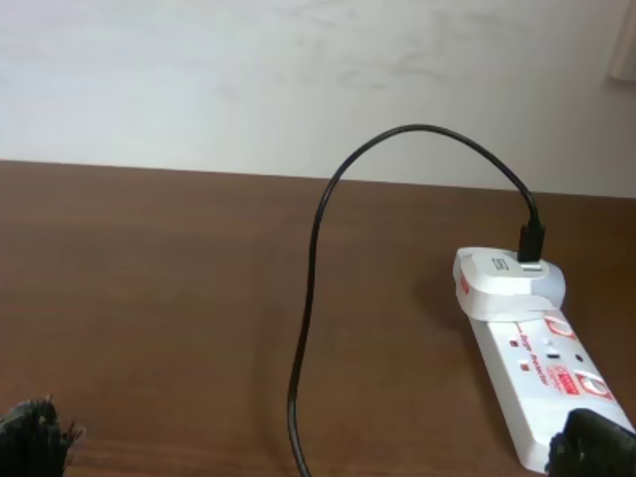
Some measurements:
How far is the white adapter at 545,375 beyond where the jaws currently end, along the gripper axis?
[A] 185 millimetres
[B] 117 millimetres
A
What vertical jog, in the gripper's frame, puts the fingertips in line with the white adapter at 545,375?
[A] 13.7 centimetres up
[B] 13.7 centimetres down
B
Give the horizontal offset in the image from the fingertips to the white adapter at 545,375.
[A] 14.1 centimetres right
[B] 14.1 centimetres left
A
